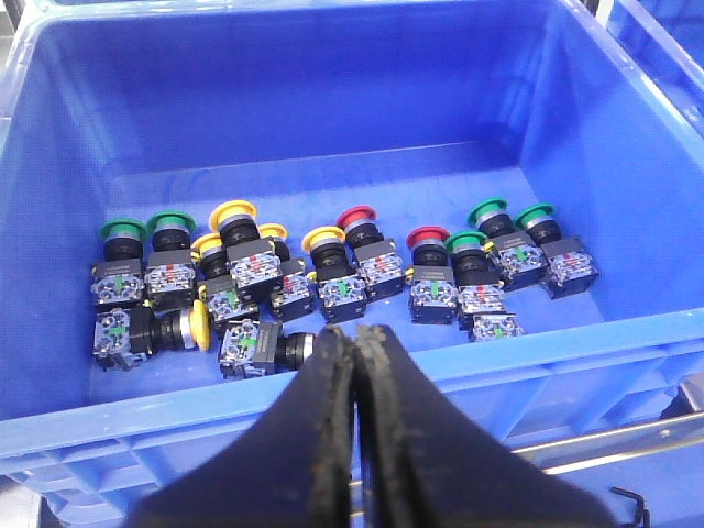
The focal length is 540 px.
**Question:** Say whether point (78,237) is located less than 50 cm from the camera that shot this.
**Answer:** yes

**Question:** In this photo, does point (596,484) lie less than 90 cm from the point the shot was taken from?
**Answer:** yes

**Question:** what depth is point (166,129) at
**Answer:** ~48.1 cm

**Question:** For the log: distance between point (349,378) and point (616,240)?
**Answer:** ~36.5 cm

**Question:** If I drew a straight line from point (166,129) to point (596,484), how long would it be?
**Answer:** ~43.5 cm

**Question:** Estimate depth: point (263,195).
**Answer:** ~51.1 cm

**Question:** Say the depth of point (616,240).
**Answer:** ~41.5 cm

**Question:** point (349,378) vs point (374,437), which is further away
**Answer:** point (349,378)

